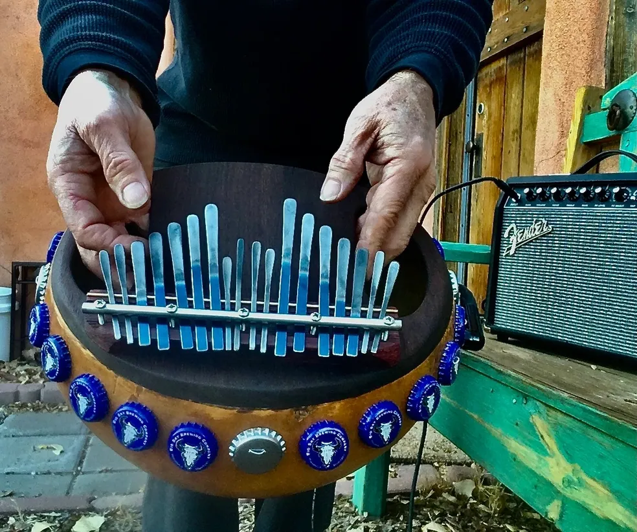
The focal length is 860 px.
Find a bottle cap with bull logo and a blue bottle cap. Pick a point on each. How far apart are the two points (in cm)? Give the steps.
Bottle cap with bull logo: at (192, 446), depth ≈ 54.5 cm
Blue bottle cap: at (89, 398), depth ≈ 55.9 cm
Gap in the image plane ≈ 7.5 cm
Depth gap = 55.9 − 54.5 = 1.4 cm
Total distance = √(gap in the image plane² + depth gap²) = √(7.5² + 1.4²) = 7.6 cm
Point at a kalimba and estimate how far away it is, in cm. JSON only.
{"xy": [250, 334], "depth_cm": 55.4}
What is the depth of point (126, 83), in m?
0.629
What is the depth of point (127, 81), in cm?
62.9
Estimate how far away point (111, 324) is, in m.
0.549
